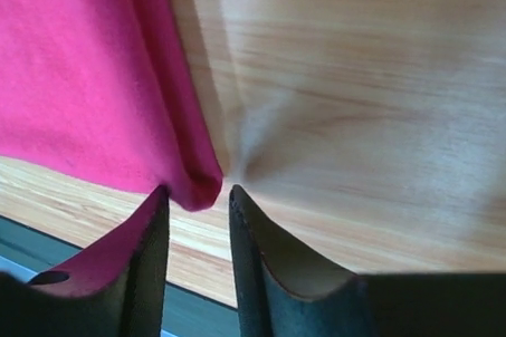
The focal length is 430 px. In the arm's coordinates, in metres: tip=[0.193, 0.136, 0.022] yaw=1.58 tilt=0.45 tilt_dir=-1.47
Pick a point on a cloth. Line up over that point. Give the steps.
Cloth: pixel (12, 27)
Spot straight below the gripper: (199, 195)
Gap right in the image ~ -0.062 m
Gap up in the image ~ 0.050 m
Image right, in the arm's axes = (cos(yaw), sin(yaw)) = (cos(1.58), sin(1.58)) = (-0.009, 1.000)
Image up, in the arm's axes = (-sin(yaw), cos(yaw)) = (-1.000, -0.009)
Move = gap right * image right + gap up * image up = -0.062 * (-0.009, 1.000) + 0.050 * (-1.000, -0.009) = (-0.049, -0.062) m
New position = tip + move = (0.193, 0.136) + (-0.049, -0.062) = (0.144, 0.074) m
Length of the move = sqrt((-0.049)**2 + (-0.062)**2) = 0.079 m
Already lined up (within 0.02 m)? 0.079 >= 0.02, so no
